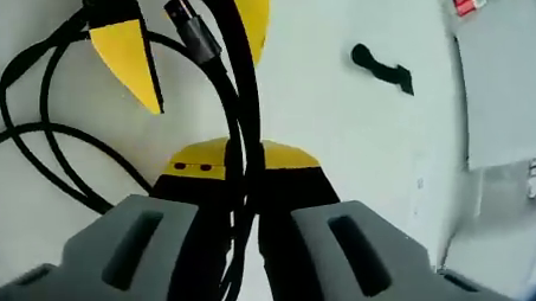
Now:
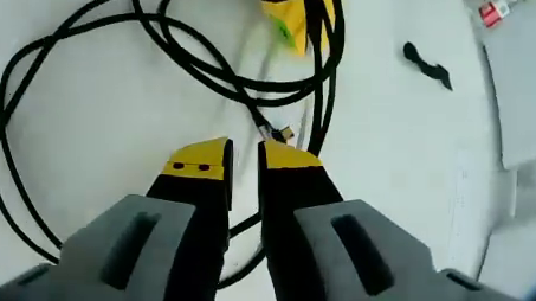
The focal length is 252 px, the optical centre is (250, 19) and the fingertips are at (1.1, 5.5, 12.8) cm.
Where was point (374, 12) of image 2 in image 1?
[318, 5]
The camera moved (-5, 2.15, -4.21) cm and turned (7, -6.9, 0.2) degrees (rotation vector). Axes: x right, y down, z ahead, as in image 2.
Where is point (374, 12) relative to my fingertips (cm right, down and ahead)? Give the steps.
Same point in image 1: (318, 5)
Lens distortion: large, but it has little effect on this depth
Corrected for the turn = (318, 5) rotated by (-7, 6.9, -0.2) degrees = (352, 36)
Disparity in y = 36 - 12 = 24 px
Pixels from centre = 36 - 19 = 17 px
Depth = (focal length * move down - pixels from centre * move ahead) / disparity = (252 * 2.15 - 17 * (-4.21)) / 24 = (541.8 - (-71.57)) / 24 = 613.37 / 24 = 25.6 cm
Right of the camera ≈ 13.8 cm
Down from the camera ≈ -0.7 cm
From the fingertips = (right, down, depth) - fingertips = (13.8, -0.7, 25.6) - (1.1, 5.5, 12.8) = (12.7, -6.2, 12.8) cm
Would closing now pinch that exact spot? no
